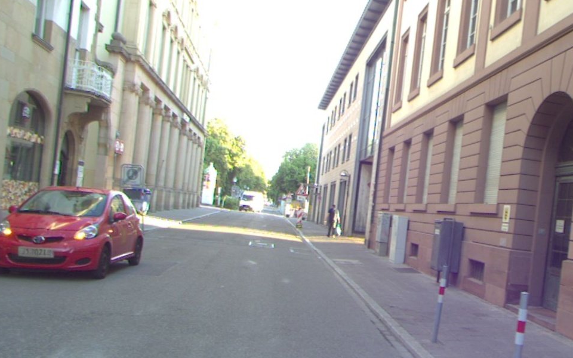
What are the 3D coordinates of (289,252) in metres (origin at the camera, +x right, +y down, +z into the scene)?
(0.17, 2.44, 20.41)

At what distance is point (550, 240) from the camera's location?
10112 mm

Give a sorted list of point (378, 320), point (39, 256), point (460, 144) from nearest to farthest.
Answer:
point (378, 320)
point (39, 256)
point (460, 144)

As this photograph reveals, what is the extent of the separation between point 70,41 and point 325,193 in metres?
31.1

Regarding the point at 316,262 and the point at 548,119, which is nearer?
the point at 548,119

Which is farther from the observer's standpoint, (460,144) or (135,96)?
(135,96)

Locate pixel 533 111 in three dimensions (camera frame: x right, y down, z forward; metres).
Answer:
(4.41, -1.18, 10.02)

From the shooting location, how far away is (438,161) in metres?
16.0

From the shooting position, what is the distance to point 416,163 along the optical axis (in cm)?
1840

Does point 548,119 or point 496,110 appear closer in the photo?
point 548,119

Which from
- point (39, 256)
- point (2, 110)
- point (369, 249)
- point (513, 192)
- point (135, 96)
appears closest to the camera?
point (39, 256)

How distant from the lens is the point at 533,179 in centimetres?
1030

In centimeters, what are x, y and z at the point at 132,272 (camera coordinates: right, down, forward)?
(-276, 168, 1144)

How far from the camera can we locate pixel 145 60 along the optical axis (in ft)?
107

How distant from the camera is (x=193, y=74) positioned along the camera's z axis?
49558 millimetres

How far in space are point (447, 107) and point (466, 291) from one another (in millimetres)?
5389

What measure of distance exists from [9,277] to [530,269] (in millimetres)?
8669

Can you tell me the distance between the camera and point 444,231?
12.9 meters

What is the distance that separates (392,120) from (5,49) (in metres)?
13.3

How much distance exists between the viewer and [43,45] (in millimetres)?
18831

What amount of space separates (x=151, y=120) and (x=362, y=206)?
1353 centimetres

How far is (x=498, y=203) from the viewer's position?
441 inches

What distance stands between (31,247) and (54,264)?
38 centimetres
